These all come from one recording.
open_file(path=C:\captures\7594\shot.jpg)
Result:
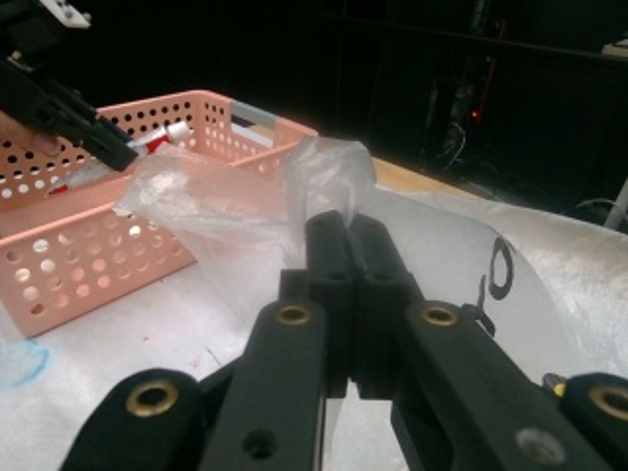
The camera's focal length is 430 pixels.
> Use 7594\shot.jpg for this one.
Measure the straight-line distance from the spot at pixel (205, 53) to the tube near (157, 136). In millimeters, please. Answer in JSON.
{"answer_mm": 1194}
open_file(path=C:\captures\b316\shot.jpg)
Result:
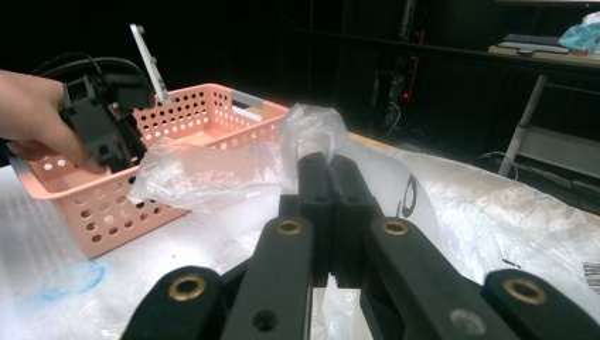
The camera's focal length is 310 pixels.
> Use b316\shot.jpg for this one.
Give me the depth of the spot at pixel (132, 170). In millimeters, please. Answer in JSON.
{"answer_mm": 285}
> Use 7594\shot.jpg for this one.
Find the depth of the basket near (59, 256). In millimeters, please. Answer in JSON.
{"answer_mm": 271}
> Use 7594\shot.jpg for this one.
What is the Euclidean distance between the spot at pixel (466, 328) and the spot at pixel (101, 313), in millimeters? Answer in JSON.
{"answer_mm": 303}
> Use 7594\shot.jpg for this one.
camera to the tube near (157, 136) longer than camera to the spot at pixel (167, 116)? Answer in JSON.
{"answer": false}
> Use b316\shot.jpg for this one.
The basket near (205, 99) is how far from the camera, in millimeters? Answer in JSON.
{"answer_mm": 544}
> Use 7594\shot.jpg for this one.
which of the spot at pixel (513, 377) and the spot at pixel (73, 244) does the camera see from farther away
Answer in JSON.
{"answer": "spot at pixel (73, 244)"}
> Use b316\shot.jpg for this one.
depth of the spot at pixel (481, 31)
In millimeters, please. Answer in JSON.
{"answer_mm": 1645}
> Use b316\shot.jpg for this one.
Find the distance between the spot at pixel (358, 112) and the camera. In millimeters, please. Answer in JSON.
{"answer_mm": 1781}
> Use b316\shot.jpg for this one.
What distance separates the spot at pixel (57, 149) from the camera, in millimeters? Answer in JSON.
{"answer_mm": 298}
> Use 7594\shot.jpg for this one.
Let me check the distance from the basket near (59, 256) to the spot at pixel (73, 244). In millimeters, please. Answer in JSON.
{"answer_mm": 11}
